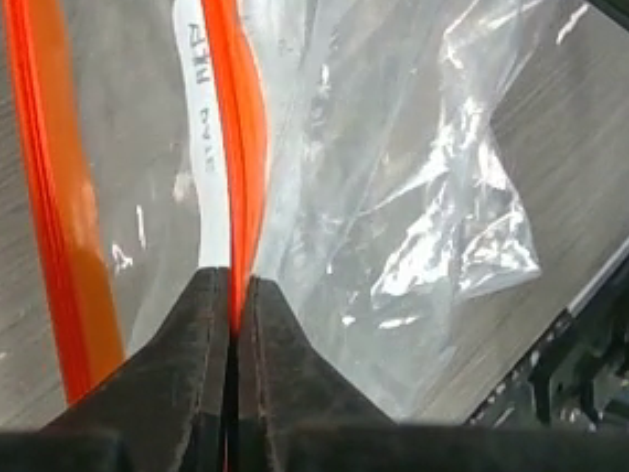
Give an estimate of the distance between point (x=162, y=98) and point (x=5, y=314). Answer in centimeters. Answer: Around 7.1 centimeters
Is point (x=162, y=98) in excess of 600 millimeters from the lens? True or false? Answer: False
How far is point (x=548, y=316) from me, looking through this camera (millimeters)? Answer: Around 460 millimeters
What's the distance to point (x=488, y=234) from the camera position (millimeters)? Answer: Around 381 millimeters
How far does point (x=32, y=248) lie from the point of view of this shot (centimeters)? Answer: Around 21.6 centimeters
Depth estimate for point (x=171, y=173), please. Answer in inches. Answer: Around 9.6 inches
